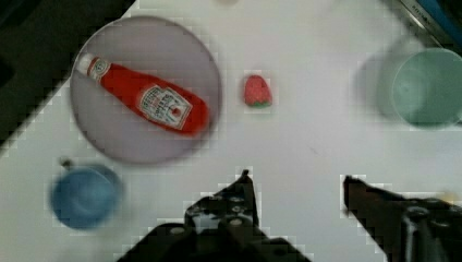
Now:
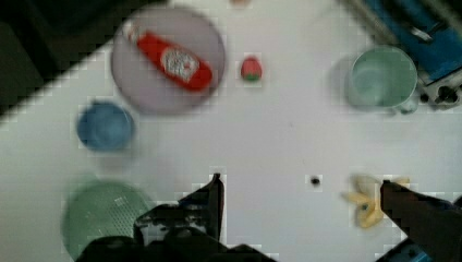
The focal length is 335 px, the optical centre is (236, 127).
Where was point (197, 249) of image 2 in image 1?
on the gripper
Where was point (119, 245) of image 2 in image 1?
on the gripper
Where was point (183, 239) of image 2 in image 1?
on the gripper
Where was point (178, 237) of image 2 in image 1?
on the gripper
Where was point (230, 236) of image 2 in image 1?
hidden
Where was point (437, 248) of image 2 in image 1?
on the gripper
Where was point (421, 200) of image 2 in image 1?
on the gripper
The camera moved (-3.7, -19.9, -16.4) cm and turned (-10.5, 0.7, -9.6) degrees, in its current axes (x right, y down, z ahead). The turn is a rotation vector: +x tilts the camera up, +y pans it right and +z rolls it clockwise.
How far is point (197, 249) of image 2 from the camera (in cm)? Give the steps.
Same point in image 1: it moves with the camera, so can't triangulate
Estimated depth ~ 9.3 cm
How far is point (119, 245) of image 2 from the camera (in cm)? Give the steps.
Same point in image 1: it moves with the camera, so can't triangulate
Estimated depth ~ 9.4 cm
